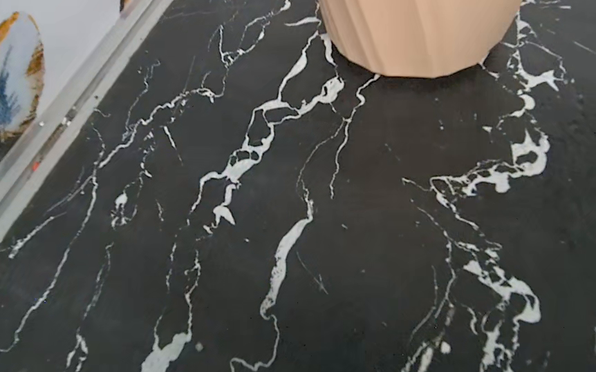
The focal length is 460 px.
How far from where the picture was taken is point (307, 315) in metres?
0.200

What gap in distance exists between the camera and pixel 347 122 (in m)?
0.255

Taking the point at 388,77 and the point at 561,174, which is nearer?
the point at 561,174

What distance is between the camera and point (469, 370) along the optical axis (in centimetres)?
18.3

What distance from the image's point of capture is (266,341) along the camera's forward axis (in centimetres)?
19.5

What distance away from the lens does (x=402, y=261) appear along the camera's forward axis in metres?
0.209

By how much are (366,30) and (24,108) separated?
0.255 m

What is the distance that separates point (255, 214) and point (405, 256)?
0.072m

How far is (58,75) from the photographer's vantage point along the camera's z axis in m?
0.352

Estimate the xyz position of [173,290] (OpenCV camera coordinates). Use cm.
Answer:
(-5.7, 4.4, 21.0)

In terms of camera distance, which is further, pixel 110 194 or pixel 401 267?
pixel 110 194

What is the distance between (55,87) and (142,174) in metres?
0.163

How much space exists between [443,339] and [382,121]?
10.9 cm

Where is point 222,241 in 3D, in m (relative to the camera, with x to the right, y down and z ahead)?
(-0.037, 0.024, 0.222)

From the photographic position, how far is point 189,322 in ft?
0.662

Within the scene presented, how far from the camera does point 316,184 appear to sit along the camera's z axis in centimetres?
23.4

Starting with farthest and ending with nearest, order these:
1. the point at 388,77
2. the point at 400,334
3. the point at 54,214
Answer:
the point at 388,77 → the point at 54,214 → the point at 400,334

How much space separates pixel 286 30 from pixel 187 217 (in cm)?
14.2

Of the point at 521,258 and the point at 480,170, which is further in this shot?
the point at 480,170

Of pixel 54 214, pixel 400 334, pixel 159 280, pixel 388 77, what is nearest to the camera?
pixel 400 334

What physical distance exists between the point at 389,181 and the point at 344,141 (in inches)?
1.29

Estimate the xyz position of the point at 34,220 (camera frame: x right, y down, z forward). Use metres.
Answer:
(-0.140, 0.017, 0.237)

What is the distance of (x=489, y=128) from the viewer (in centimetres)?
24.4
